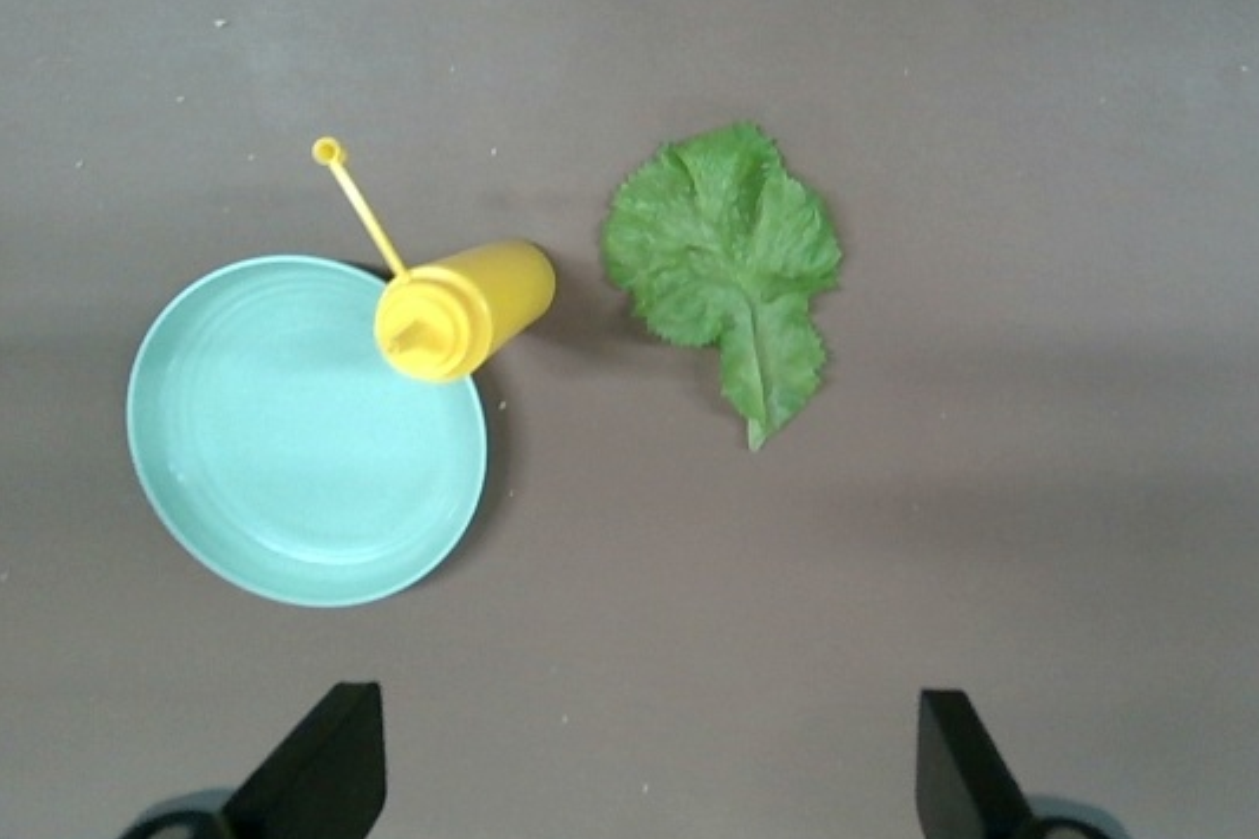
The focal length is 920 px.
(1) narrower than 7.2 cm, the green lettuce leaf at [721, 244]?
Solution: Nope.
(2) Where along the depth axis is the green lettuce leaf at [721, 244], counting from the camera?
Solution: Depth: 48.2 cm.
